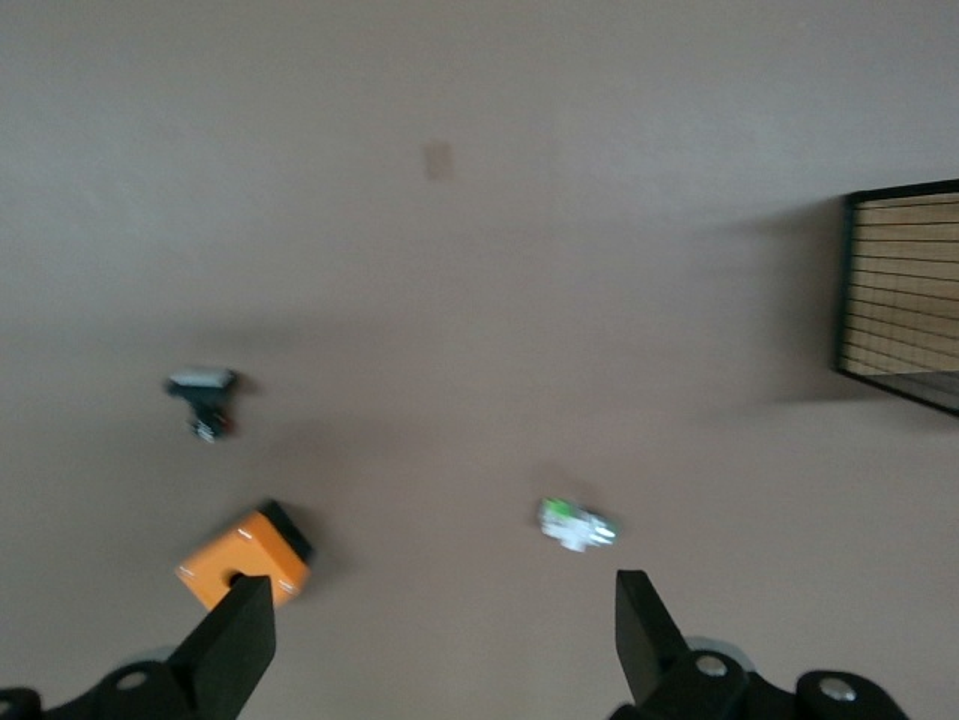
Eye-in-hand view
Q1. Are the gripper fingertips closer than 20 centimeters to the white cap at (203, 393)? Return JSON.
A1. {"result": false}

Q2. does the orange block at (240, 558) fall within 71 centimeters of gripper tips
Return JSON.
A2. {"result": true}

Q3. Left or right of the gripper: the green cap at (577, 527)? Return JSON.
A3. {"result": "right"}

